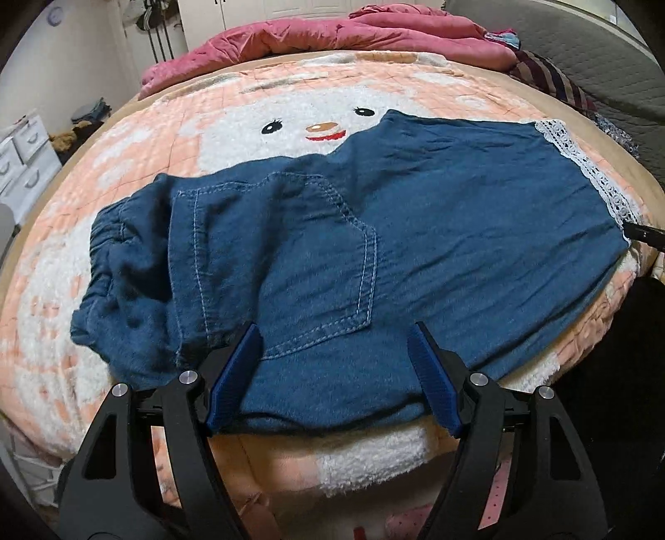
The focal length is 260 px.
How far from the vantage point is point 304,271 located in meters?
0.128

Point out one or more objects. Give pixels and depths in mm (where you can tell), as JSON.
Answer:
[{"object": "white lace hem", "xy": [582, 165]}, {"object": "pink duvet", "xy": [332, 33]}, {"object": "back pocket", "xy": [290, 266], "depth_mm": 129}, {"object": "peach fleece blanket", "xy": [124, 137]}]

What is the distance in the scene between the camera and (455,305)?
0.117 m

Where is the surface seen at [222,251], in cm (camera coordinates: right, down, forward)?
(-5.3, -0.7, 11.7)

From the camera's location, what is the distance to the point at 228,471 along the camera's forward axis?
3.59 inches

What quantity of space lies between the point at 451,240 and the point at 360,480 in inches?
5.64

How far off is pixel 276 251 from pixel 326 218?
3.6cm

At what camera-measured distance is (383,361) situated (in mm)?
103

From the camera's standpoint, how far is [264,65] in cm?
49.2

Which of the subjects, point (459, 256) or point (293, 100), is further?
point (293, 100)

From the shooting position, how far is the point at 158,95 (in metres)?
0.609

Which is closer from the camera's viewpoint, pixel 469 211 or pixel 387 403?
pixel 387 403

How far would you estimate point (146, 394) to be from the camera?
0.064 metres

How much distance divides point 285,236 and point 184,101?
516 mm

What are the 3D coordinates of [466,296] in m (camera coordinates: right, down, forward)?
(0.070, 0.016, 0.119)

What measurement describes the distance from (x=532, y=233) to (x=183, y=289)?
219 mm

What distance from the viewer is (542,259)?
130mm

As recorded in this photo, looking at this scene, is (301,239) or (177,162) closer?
(301,239)
